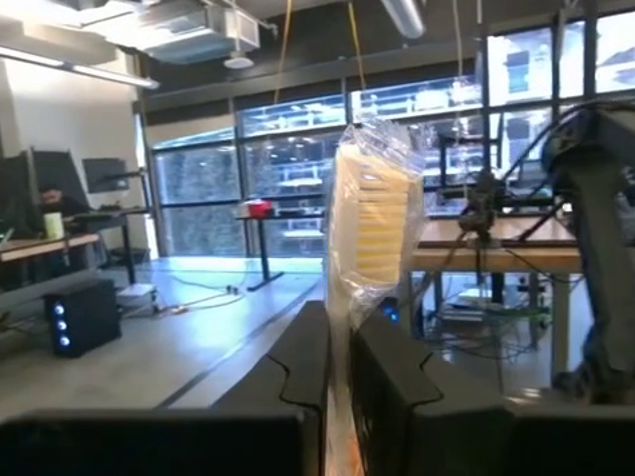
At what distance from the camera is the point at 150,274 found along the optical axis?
4.995m

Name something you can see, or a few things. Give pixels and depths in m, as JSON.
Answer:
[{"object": "wrapped toothbrush", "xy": [373, 210], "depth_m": 0.091}]

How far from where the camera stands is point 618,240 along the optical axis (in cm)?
47.5

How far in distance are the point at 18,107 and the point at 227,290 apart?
2.666 meters

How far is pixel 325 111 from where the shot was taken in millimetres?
4622

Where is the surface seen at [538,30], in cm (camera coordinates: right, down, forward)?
(196.2, -185.4, 393.4)

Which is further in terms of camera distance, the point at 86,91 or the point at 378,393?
the point at 86,91

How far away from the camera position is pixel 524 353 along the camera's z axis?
229.0cm

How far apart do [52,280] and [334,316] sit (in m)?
3.639

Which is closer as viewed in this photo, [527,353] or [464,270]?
[464,270]

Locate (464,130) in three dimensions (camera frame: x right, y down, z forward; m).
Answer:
(1.407, -1.034, 4.227)

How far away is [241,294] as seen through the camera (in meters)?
4.337

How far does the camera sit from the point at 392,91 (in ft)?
14.311

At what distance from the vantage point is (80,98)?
4.581m

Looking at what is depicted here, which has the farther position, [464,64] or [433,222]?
[464,64]

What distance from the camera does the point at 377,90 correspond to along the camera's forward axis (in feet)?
14.449

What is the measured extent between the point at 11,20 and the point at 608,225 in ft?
16.064

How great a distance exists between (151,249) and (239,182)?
1491 millimetres
